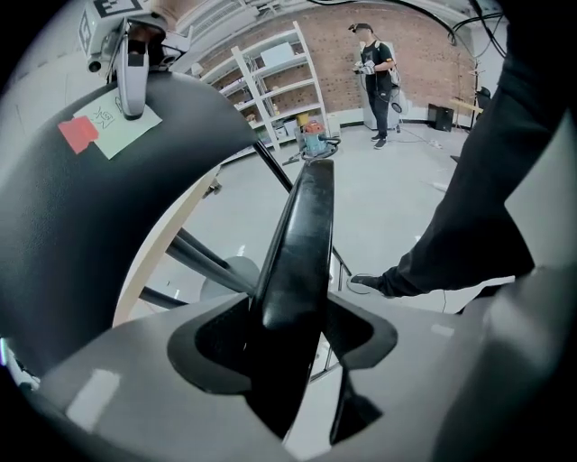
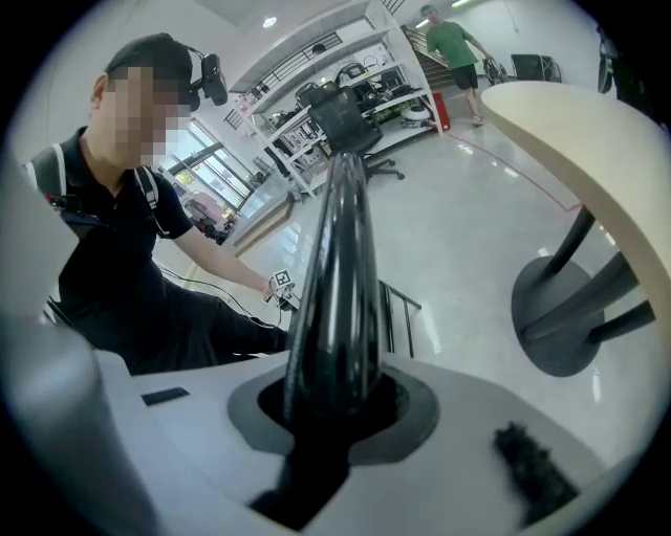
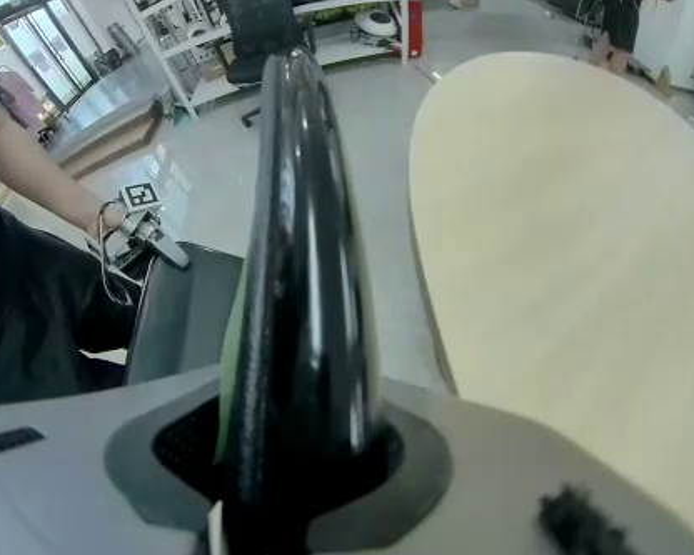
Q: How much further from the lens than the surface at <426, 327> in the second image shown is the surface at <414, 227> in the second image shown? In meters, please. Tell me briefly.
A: Roughly 0.323 m farther from the camera.
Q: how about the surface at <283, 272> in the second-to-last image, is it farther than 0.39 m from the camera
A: Yep
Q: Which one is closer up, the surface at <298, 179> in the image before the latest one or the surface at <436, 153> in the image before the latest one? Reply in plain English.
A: Going with the surface at <436, 153> in the image before the latest one.
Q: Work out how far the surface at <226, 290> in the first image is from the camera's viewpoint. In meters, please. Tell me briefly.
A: It's roughly 0.900 m from the lens.
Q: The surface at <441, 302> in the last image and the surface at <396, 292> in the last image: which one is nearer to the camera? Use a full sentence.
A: That would be the surface at <441, 302> in the last image.
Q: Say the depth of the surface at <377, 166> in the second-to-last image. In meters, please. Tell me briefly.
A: I'd say 1.561 m.
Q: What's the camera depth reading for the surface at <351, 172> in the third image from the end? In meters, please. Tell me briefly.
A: Depth: 1.324 m.
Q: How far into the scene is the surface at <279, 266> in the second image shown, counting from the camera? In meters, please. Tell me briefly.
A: I'd say 1.804 m.
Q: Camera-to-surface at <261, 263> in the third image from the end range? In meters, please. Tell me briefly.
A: It's about 0.987 m away.
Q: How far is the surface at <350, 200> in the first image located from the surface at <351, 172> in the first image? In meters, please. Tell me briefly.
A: 0.460 m or so.
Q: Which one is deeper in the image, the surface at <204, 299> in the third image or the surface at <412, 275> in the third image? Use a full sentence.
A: The surface at <412, 275> in the third image is further away.
